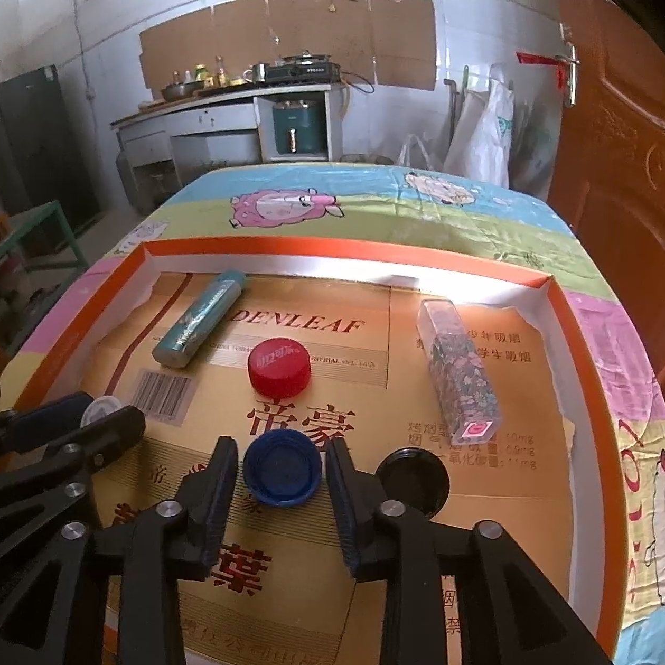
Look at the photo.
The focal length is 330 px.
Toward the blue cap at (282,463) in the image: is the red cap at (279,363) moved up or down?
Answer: down
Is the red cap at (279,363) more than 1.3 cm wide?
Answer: yes
